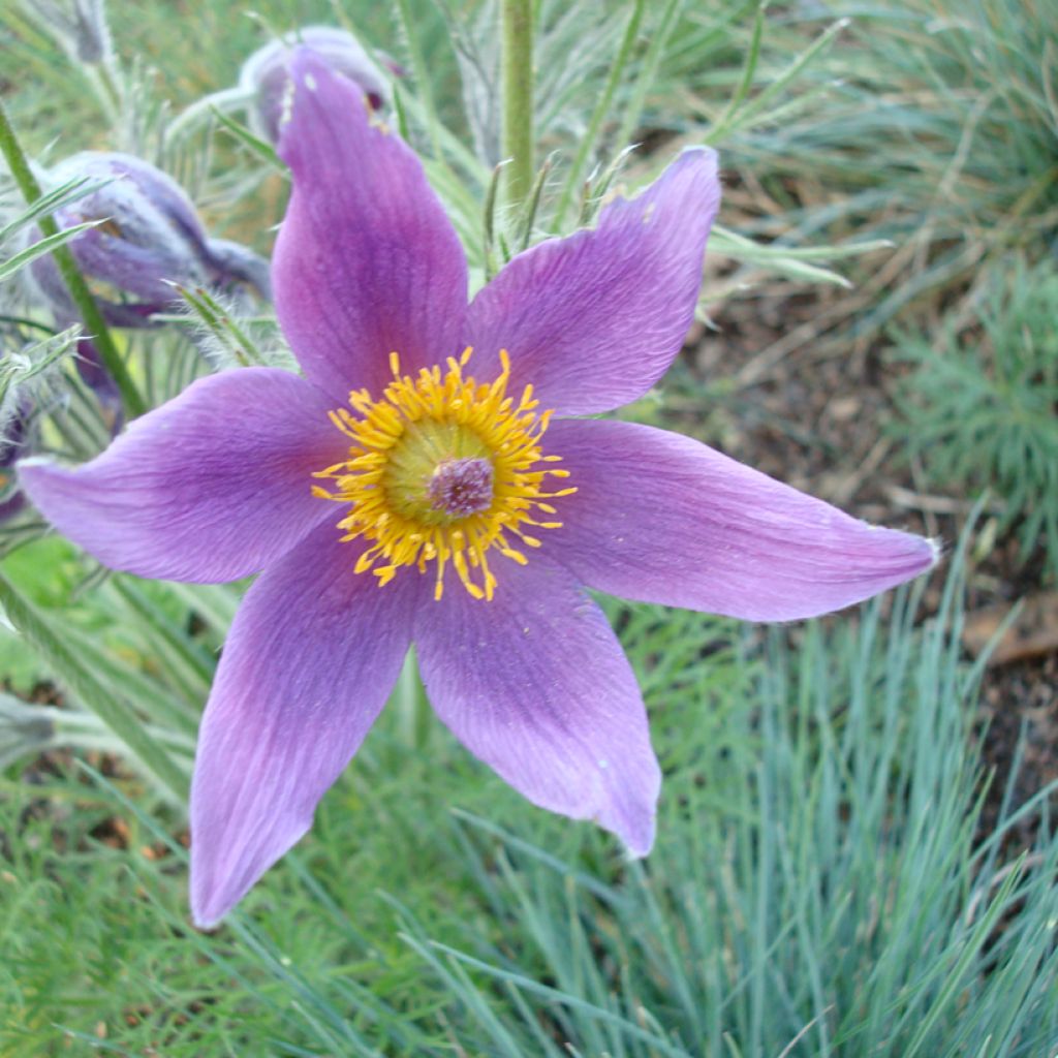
* **depth at the flower petal at (x=289, y=710):** 6 inches
* **the flower petal at (x=289, y=710) distance from the unopened bud at (x=137, y=243):** 2 inches
* **camera depth of the unopened bud at (x=137, y=243):** 7 inches
* **the purple pistil depth value:** 6 inches
* **the point at (x=591, y=256) distance from lens:** 6 inches
* **depth to the point at (x=399, y=494):** 7 inches
